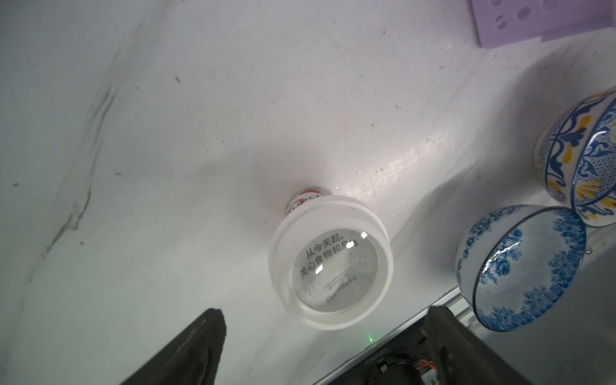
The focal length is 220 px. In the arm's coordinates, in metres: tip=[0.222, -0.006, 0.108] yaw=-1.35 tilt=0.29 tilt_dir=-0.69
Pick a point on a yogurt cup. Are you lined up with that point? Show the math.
Yogurt cup: pixel (330, 262)
Spot straight below the gripper: (308, 283)
Gap right in the picture ~ 0.012 m
Gap up in the picture ~ 0.010 m
Picture right, in the arm's axes = (cos(yaw), sin(yaw)) = (cos(-1.35), sin(-1.35)) = (0.219, -0.976)
Picture up, in the arm's axes = (-sin(yaw), cos(yaw)) = (0.976, 0.219)
Move = gap right * picture right + gap up * picture up = 0.012 * (0.219, -0.976) + 0.010 * (0.976, 0.219) = (0.012, -0.010) m
New position = tip + move = (0.222, -0.006) + (0.012, -0.010) = (0.234, -0.016) m
Length of the move = sqrt(0.012**2 + (-0.010)**2) = 0.016 m
Lined up (within 0.02 m)? 0.016 < 0.02, so yes
